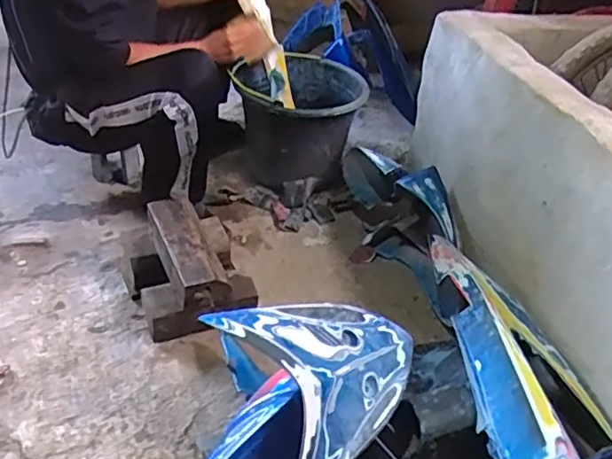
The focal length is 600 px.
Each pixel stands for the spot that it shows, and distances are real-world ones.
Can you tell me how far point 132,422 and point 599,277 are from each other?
0.751 metres

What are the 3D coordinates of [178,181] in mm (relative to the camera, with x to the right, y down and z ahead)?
(-273, -104, 1295)

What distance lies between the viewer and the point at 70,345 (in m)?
1.087

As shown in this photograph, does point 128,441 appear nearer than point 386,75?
Yes

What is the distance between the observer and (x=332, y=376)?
0.812 m

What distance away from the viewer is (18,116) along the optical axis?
1.350m

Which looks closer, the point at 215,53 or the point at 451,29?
the point at 451,29

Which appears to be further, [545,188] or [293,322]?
[545,188]

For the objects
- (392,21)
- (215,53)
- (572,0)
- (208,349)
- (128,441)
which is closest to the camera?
(128,441)

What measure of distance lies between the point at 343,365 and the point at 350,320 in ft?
0.288

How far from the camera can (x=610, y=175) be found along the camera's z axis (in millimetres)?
842

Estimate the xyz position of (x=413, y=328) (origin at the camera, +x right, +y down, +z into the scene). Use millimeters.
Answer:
(212, 195, 1188)

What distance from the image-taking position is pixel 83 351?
1080 mm

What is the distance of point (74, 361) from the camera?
1061 mm

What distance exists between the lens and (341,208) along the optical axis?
1509 mm

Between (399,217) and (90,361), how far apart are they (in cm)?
73.7

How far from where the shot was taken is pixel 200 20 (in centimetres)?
141.5

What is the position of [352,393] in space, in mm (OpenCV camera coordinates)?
(65, 228, 836)

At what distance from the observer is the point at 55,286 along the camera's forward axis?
121.5 centimetres

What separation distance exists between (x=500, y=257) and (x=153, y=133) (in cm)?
69.4

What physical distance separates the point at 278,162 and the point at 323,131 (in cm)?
13.4

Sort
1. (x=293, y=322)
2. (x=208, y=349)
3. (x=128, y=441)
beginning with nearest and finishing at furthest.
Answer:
1. (x=293, y=322)
2. (x=128, y=441)
3. (x=208, y=349)

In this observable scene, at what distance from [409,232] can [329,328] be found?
587 mm
